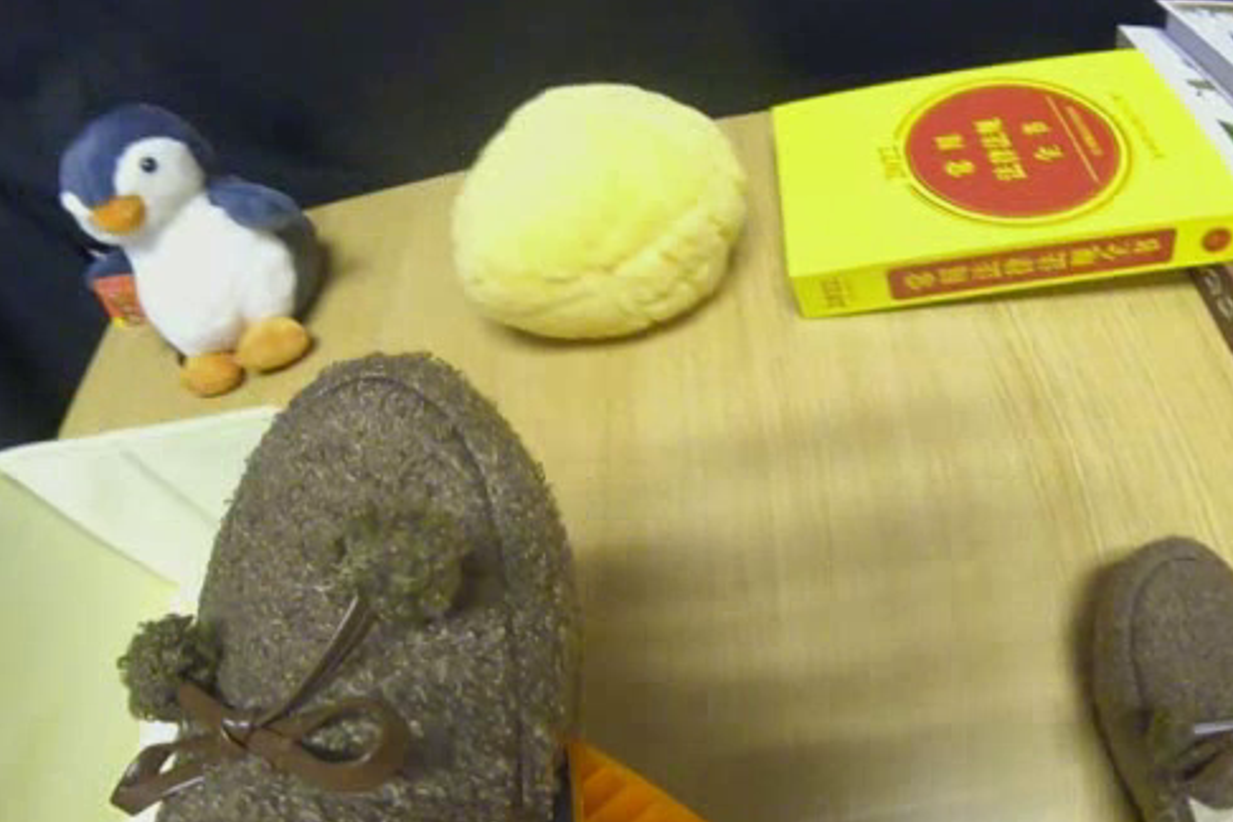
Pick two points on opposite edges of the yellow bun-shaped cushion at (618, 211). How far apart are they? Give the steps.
Actual size ~ 15.6 cm
Opposite edges: (455, 211), (747, 211)
Size in pixels = 747 - 455 = 292 px
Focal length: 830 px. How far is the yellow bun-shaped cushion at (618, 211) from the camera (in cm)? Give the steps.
Depth = focal length * actual size / size in pixels = 830 * 15.6 / 292 = 44.3 cm
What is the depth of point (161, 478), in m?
0.340
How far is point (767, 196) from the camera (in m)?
0.504
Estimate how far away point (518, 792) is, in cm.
11.0
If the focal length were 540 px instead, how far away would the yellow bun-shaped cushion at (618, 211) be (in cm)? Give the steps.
Depth = focal length * actual size / size in pixels = 540 * 15.6 / 292 = 28.8 cm
